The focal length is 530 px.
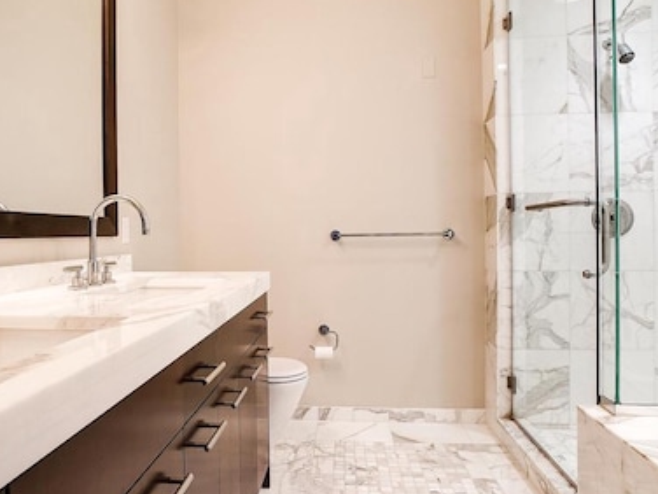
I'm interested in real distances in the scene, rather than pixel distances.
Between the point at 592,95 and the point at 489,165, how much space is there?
0.66 m

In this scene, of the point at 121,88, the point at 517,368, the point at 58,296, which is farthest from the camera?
the point at 517,368

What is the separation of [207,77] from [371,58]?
83 cm

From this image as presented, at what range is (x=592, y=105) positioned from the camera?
6.32ft

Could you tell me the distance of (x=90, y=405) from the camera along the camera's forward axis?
0.59m

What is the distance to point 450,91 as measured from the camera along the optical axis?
8.55 ft

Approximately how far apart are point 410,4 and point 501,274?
1354 millimetres

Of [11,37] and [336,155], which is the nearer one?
[11,37]

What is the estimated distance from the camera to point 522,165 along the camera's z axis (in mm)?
2396

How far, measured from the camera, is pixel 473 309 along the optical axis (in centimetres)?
265

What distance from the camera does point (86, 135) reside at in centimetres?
166

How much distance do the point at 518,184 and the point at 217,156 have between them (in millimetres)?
1421

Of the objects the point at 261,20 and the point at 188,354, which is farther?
the point at 261,20

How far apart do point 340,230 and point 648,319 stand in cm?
129

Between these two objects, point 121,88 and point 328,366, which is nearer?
point 121,88

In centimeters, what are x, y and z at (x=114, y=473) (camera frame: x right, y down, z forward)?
(-28, 29, 67)

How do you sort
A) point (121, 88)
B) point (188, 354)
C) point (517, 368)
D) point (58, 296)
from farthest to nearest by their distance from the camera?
point (517, 368) → point (121, 88) → point (58, 296) → point (188, 354)

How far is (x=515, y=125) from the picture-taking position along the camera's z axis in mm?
2419

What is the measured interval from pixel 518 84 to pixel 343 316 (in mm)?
1315

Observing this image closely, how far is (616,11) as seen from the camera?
192cm

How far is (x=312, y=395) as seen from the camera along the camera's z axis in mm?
2685

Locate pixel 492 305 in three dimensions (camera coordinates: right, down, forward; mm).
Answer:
(731, 262, 2525)

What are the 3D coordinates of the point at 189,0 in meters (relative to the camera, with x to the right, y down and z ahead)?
(-0.72, -1.27, 2.63)
